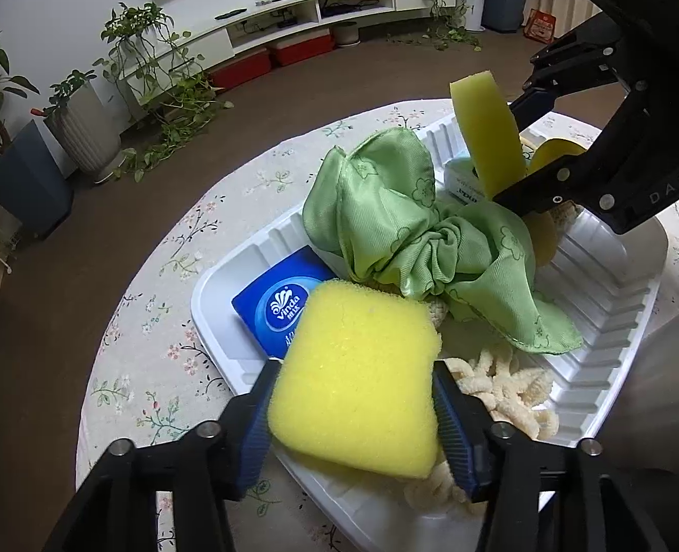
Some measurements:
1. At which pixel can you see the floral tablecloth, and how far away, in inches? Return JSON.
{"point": [151, 330], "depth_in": 7.3}
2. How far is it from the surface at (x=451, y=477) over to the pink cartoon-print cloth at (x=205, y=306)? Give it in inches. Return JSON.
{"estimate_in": null}
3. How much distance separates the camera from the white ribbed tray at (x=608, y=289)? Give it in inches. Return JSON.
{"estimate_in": 6.0}
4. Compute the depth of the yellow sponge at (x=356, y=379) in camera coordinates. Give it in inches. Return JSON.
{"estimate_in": 3.9}
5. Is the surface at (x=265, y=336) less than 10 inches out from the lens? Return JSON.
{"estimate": true}
